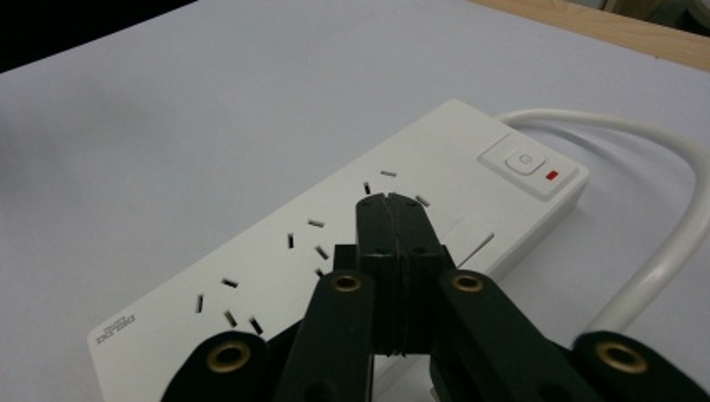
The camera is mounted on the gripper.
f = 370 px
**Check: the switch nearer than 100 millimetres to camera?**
no

